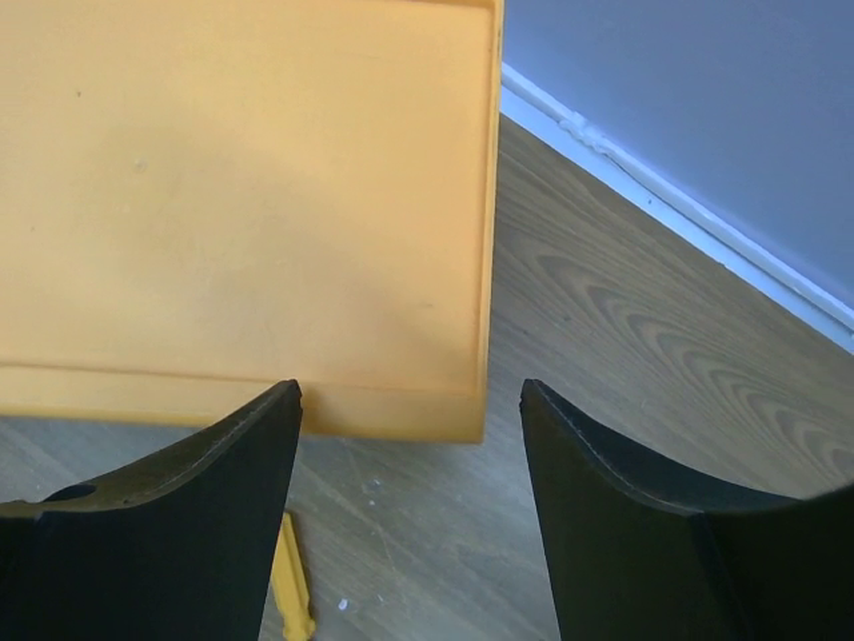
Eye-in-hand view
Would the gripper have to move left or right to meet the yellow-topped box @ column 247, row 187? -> Confirmed: left.
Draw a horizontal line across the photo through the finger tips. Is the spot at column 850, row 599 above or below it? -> In the photo, the spot at column 850, row 599 is below the finger tips.
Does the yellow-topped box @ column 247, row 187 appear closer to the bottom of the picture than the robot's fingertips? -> No.
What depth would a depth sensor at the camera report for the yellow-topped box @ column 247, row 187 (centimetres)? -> Close to 16.7 centimeters.
